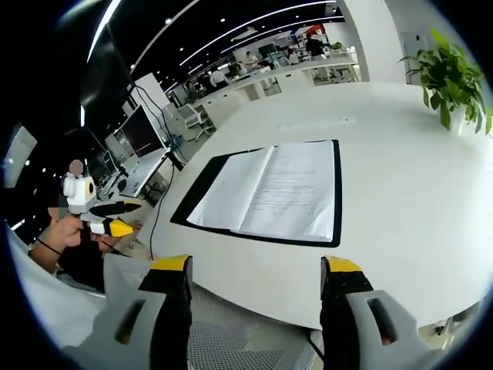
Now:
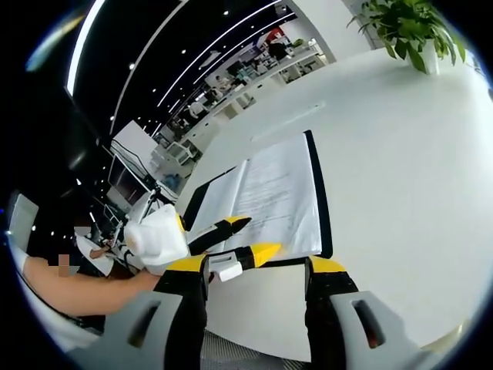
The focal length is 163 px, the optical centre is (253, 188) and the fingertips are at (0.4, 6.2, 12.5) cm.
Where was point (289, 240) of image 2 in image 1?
[307, 225]
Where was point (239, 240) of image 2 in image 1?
[260, 214]
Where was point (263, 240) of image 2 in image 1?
[285, 220]
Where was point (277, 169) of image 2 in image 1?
[305, 165]
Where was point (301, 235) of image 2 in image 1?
[318, 224]
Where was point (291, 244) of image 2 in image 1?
[309, 229]
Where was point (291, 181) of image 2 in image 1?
[316, 179]
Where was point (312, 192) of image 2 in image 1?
[332, 193]
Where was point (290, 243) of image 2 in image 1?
[308, 227]
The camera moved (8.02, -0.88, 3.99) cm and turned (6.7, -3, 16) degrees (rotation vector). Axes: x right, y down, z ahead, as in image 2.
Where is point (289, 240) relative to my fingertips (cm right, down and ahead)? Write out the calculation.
In image 1: (307, 225)
Lens distortion: too large to triangulate
Depth by eye ≈ 21.9 cm
Right of the camera ≈ 5.1 cm
Down from the camera ≈ 7.4 cm
From the fingertips = (right, down, depth) − fingertips = (5.1, 7.4, 21.9) − (0.4, 6.2, 12.5) = (4.7, 1.2, 9.4) cm
Between the fingers? no
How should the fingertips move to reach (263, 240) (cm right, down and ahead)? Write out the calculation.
In image 1: (285, 220)
Lens distortion: small
With the camera's turn undone = (285, 220) rotated by (-6.7, 3, -16) degrees = (306, 229)
Disparity in x = 306 − 263 = 43 px
Pixels from centre = 306 − 253 = 53 px
Depth = (focal length × move right − pixels from centre × move ahead) / disparity = (163 × 8.02 − 53 × 3.99) / 43 = (1307.26 − 211.47) / 43 = 1095.79 / 43 = 25.5 cm
Right of the camera ≈ 1.7 cm
Down from the camera ≈ 8.4 cm
From the fingertips = (right, down, depth) − fingertips = (1.7, 8.4, 25.5) − (0.4, 6.2, 12.5) = (1.3, 2.2, 13.0) cm
Between the fingers? no
